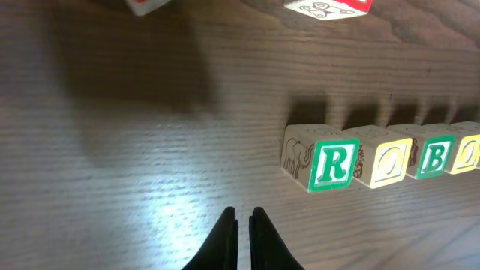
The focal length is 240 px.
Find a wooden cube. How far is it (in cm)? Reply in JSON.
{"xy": [320, 150], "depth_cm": 12.4}
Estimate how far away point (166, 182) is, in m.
0.131
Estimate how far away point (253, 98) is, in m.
0.134
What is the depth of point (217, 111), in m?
0.129
